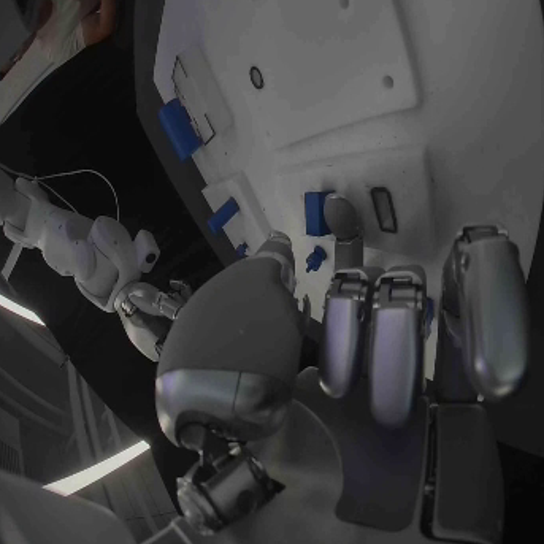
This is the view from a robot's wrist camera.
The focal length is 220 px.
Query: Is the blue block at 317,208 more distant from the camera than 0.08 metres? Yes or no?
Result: yes
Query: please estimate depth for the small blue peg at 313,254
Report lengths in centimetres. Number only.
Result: 19.5
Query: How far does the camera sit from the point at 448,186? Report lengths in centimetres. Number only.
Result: 7.2
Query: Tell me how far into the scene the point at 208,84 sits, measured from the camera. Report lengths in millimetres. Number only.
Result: 154
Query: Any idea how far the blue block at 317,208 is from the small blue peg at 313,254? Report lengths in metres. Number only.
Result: 0.076
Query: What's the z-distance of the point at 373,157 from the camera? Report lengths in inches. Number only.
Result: 3.5
